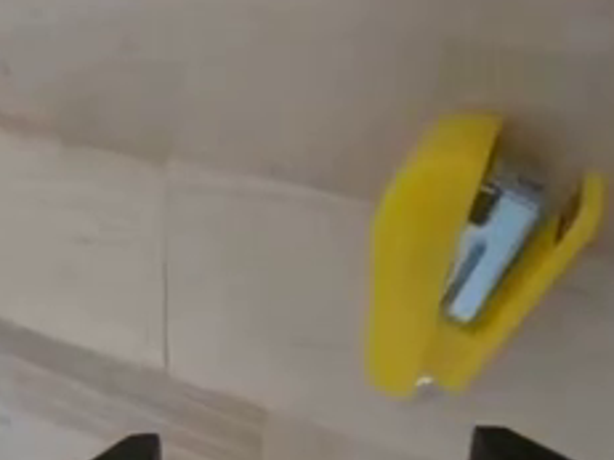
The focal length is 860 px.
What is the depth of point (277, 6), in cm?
12.4
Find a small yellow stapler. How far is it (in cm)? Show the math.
Pixel: (477, 248)
Opposite edges: (381, 203), (530, 310)
Size in the image = sqrt((530 - 381)^2 + (310 - 203)^2) = 183 px
True size: about 2.5 cm
Distance = focal length * true size / size in the image = 860 * 2.5 / 183 = 11.7 cm
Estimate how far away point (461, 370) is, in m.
0.12
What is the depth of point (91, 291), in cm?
17.0
